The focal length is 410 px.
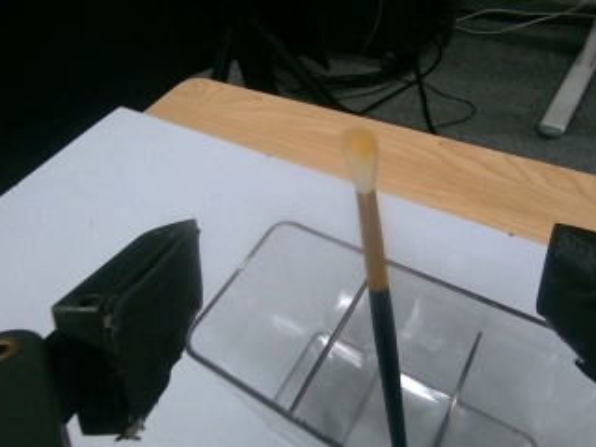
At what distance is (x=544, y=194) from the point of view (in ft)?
0.962

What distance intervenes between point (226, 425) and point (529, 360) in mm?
157

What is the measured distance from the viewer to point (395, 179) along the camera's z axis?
0.330 metres

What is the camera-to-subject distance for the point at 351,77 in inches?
58.76

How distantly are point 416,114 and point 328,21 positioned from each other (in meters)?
0.484

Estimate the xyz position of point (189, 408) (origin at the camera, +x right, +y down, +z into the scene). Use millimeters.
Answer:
(-59, 102, 226)

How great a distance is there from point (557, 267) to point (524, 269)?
18.0cm

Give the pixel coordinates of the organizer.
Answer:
[308,317]

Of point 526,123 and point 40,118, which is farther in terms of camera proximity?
point 526,123

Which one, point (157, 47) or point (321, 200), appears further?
point (157, 47)

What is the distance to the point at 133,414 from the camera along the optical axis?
0.066 m

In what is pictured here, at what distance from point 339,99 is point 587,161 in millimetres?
823

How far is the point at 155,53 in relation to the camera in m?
1.249

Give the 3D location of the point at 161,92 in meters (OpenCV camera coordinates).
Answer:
(-0.436, -0.422, 1.333)

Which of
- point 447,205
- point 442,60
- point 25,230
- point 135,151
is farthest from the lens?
point 442,60

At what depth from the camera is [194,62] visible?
54.11 inches

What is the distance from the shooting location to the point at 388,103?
1.413m

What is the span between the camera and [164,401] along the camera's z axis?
0.759ft

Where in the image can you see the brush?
(377, 280)
